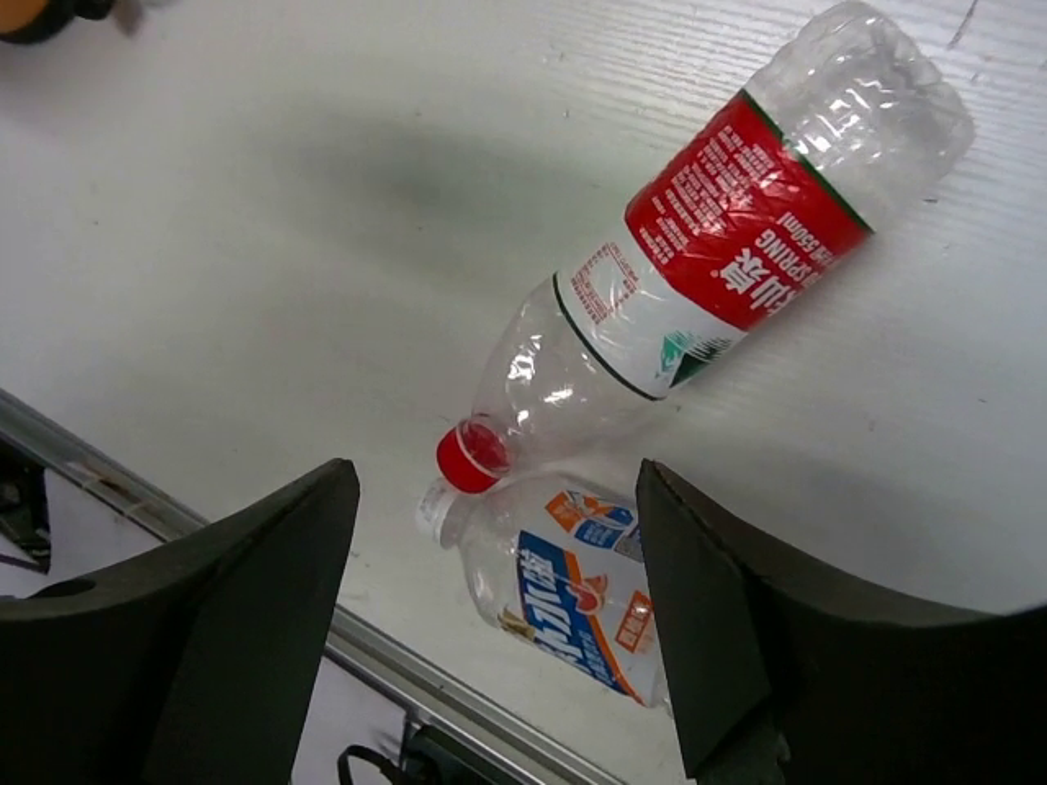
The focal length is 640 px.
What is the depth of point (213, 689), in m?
0.08
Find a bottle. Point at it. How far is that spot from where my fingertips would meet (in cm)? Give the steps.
Where the fingertips would meet: at (496, 473), depth: about 14.9 cm
Bottle: at (848, 126), depth: about 17.7 cm
Ahead = object depth - fingertip depth = 17.7 - 14.9 = 2.8 cm
Right of the fingertips: about 9.7 cm
Down from the fingertips: about -9.4 cm
Straight-line distance = sqrt(ahead^2 + right^2 + down^2) = sqrt(2.8^2 + 9.7^2 + (-9.4)^2) = 13.8 cm
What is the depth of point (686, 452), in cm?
28.3
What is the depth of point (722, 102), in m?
0.24
